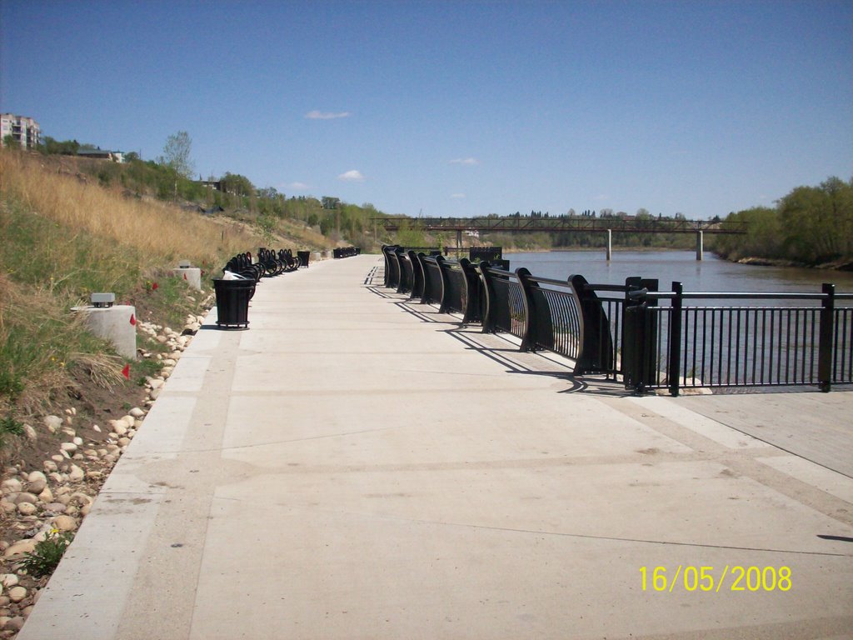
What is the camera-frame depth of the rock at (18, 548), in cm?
491.4
